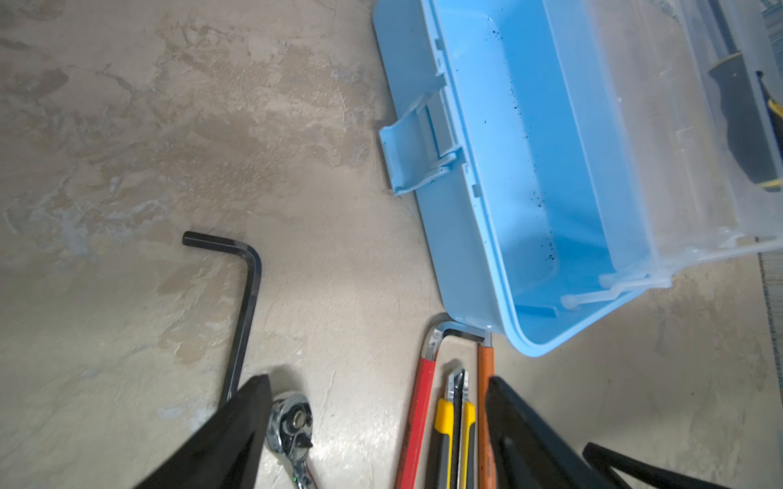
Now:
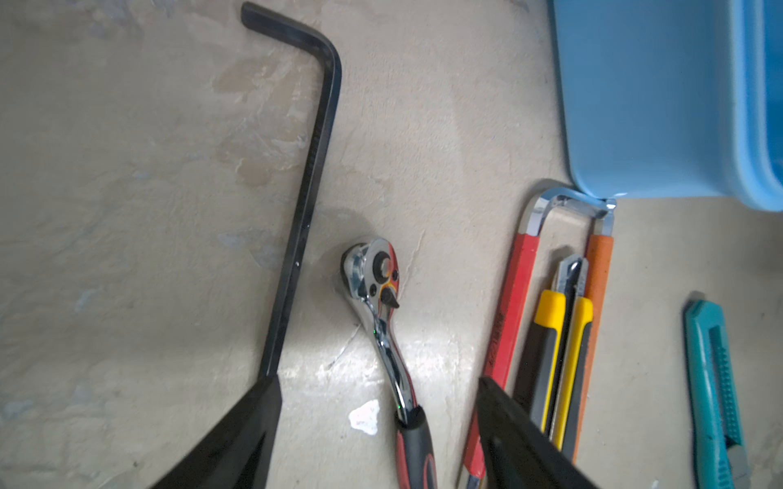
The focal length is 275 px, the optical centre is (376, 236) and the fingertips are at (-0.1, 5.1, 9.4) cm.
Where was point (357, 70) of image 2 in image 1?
[274, 259]
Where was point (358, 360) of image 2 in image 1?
out of view
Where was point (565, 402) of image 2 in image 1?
out of view
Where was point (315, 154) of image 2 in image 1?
[241, 333]
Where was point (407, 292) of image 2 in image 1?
[323, 425]
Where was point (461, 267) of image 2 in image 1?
[368, 394]
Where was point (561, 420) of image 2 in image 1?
out of view
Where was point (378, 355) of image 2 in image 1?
out of view
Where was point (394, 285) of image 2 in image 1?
[308, 428]
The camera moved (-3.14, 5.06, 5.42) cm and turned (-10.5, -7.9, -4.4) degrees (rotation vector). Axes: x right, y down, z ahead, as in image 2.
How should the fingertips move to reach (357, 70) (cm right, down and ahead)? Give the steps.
Same point in image 1: (274, 259)
Lens distortion: small, but non-square pixels can throw off triangulation
Estimated depth ≈ 13.0 cm
Right of the camera ≈ -0.9 cm
Down from the camera ≈ -7.4 cm
Offset = (right, down, depth) - fingertips = (-0.9, -7.4, 13.0) - (-0.1, 5.1, 9.4) = (-0.8, -12.5, 3.6) cm
Would the fingertips close on that exact spot? no
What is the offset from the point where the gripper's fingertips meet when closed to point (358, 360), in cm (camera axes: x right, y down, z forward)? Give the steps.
Same point in image 1: out of view, so can't triangulate
Estimated depth ≈ 14.0 cm
Right of the camera ≈ -0.9 cm
Down from the camera ≈ 5.9 cm
Offset = (right, down, depth) - fingertips = (-0.9, 5.9, 14.0) - (-0.1, 5.1, 9.4) = (-0.8, 0.8, 4.6) cm
Would the fingertips close on that exact spot? no
